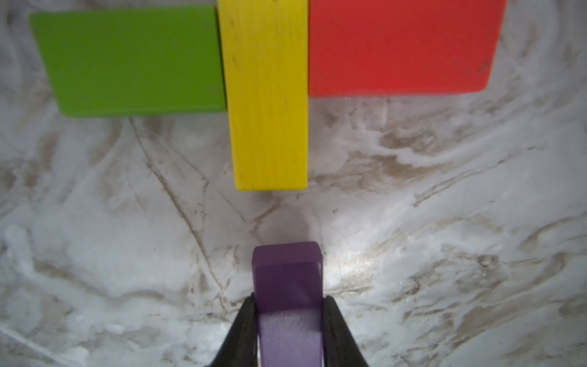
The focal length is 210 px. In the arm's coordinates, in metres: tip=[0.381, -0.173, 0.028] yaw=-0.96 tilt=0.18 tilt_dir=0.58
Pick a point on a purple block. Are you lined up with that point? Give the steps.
Purple block: pixel (286, 270)
Where the gripper would land: (289, 306)
Offset right in the image ~ -0.001 m
Offset up in the image ~ 0.023 m
Image right, in the arm's axes = (cos(yaw), sin(yaw)) = (cos(-0.96), sin(-0.96)) = (0.574, -0.819)
Image up, in the arm's axes = (-sin(yaw), cos(yaw)) = (0.819, 0.574)
Move = offset right * image right + offset up * image up = -0.001 * (0.574, -0.819) + 0.023 * (0.819, 0.574) = (0.018, 0.014) m
Goal = tip + move = (0.381, -0.173) + (0.018, 0.014) = (0.399, -0.159) m
Length of the move = sqrt(0.018**2 + 0.014**2) = 0.023 m
Lined up (within 0.02 m)? 0.023 >= 0.02, so no
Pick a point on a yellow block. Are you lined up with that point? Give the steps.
Yellow block: pixel (268, 95)
Where the gripper would land: (289, 306)
Offset right in the image ~ -0.007 m
Offset up in the image ~ 0.086 m
Image right, in the arm's axes = (cos(yaw), sin(yaw)) = (cos(-0.96), sin(-0.96)) = (0.574, -0.819)
Image up, in the arm's axes = (-sin(yaw), cos(yaw)) = (0.819, 0.574)
Move = offset right * image right + offset up * image up = -0.007 * (0.574, -0.819) + 0.086 * (0.819, 0.574) = (0.066, 0.055) m
Goal = tip + move = (0.381, -0.173) + (0.066, 0.055) = (0.447, -0.118) m
Length of the move = sqrt(0.066**2 + 0.055**2) = 0.086 m
Lined up (within 0.02 m)? 0.086 >= 0.02, so no
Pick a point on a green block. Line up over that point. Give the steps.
Green block: pixel (133, 60)
Where the gripper would land: (289, 306)
Offset right in the image ~ -0.052 m
Offset up in the image ~ 0.095 m
Image right, in the arm's axes = (cos(yaw), sin(yaw)) = (cos(-0.96), sin(-0.96)) = (0.574, -0.819)
Image up, in the arm's axes = (-sin(yaw), cos(yaw)) = (0.819, 0.574)
Move = offset right * image right + offset up * image up = -0.052 * (0.574, -0.819) + 0.095 * (0.819, 0.574) = (0.048, 0.097) m
Goal = tip + move = (0.381, -0.173) + (0.048, 0.097) = (0.429, -0.076) m
Length of the move = sqrt(0.048**2 + 0.097**2) = 0.108 m
Already lined up (within 0.02 m)? 0.108 >= 0.02, so no
